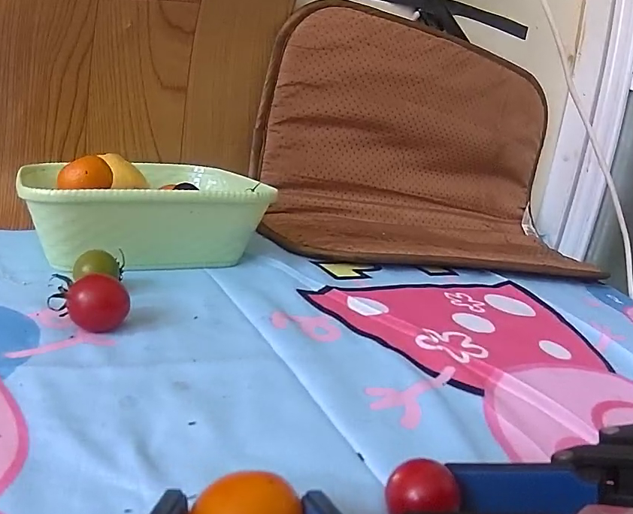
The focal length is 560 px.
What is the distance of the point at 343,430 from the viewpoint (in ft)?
0.69

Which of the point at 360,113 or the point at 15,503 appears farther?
the point at 360,113

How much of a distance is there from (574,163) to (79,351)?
659mm

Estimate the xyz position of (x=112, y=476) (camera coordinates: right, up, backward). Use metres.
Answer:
(-0.066, -0.069, -0.162)

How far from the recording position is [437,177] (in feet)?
2.00

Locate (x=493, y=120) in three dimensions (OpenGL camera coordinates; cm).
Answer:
(20.5, 16.4, -61.9)

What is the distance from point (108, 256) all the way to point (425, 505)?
0.708 feet

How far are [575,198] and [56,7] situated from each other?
629 mm

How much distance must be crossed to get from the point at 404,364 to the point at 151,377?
0.12 meters

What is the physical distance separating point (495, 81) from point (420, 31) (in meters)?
0.12

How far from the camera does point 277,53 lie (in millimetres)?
496

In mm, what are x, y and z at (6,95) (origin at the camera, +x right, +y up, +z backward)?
(-250, 149, -407)

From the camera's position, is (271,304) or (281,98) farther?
(281,98)

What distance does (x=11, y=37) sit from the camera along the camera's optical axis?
38.6 cm

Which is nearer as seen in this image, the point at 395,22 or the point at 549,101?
the point at 395,22

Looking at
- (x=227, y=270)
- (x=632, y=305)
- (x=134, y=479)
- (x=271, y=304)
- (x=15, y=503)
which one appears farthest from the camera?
(x=632, y=305)

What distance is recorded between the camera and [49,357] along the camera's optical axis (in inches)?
8.73

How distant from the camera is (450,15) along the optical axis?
1.850 ft

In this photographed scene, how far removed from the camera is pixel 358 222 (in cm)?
52.5

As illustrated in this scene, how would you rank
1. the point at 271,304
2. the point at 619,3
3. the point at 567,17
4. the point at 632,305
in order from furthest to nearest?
the point at 567,17, the point at 619,3, the point at 632,305, the point at 271,304

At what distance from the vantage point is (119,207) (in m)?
0.31

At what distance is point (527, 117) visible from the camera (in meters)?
0.65

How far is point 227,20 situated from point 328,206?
0.20m
